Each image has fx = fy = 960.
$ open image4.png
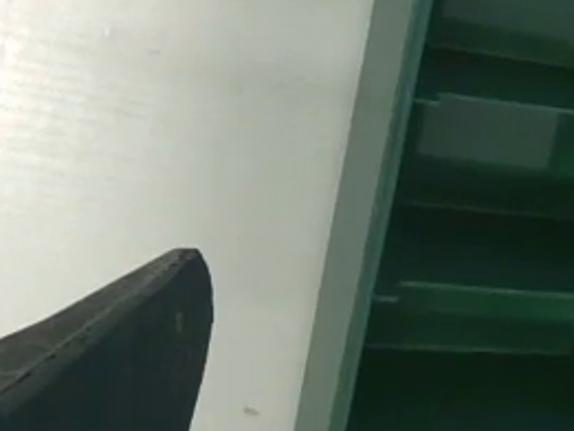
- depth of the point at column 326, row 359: 32.2 centimetres
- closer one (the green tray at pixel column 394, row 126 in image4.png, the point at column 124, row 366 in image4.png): The point at column 124, row 366 in image4.png
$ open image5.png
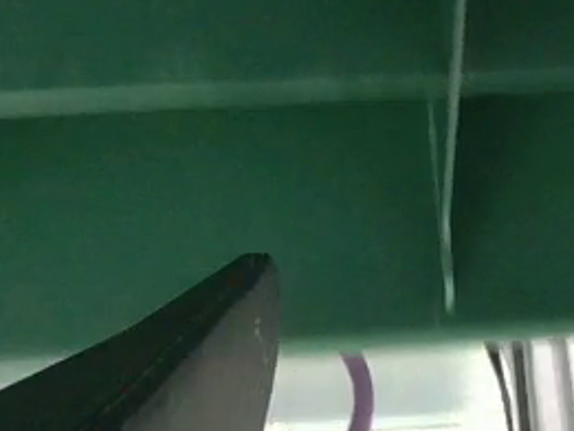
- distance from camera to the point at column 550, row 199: 16.8 centimetres
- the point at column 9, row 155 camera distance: 19.0 centimetres
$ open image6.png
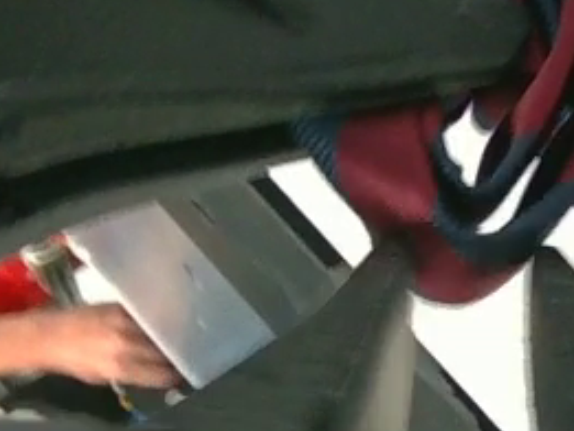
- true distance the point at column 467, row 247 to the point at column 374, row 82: 2.8 centimetres
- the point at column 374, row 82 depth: 13.7 centimetres
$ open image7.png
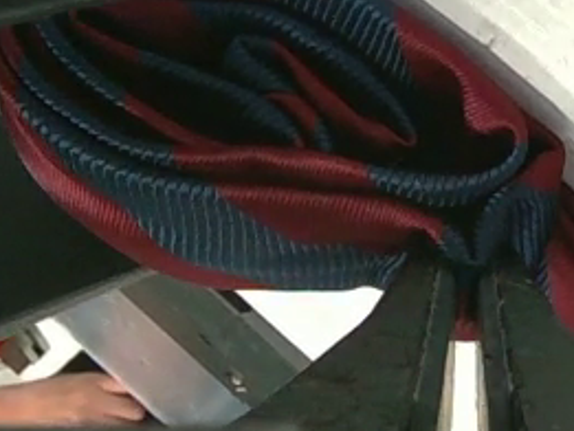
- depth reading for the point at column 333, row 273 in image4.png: 33.6 centimetres
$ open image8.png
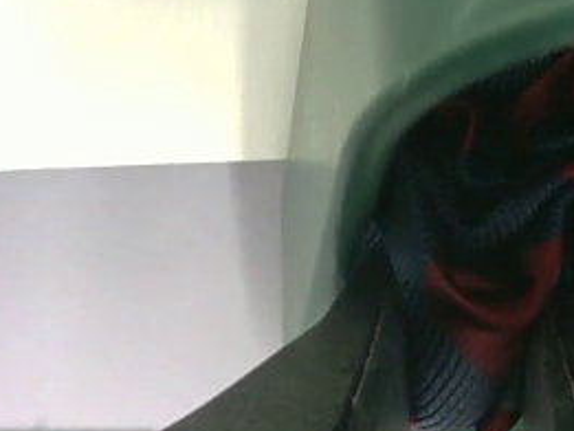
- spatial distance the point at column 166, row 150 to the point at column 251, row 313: 6.5 centimetres
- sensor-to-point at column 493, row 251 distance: 11.9 centimetres
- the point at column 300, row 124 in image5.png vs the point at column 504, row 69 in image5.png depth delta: 6.6 centimetres
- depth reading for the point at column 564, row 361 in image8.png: 9.4 centimetres
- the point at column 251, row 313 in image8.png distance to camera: 30.7 centimetres
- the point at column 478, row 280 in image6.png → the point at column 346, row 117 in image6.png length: 3.2 centimetres
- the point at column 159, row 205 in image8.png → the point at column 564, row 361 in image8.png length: 22.6 centimetres
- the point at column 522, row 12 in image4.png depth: 32.8 centimetres
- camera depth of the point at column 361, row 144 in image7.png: 14.4 centimetres
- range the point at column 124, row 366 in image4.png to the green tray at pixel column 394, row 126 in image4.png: 15.5 centimetres
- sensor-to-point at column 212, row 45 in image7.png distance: 15.2 centimetres
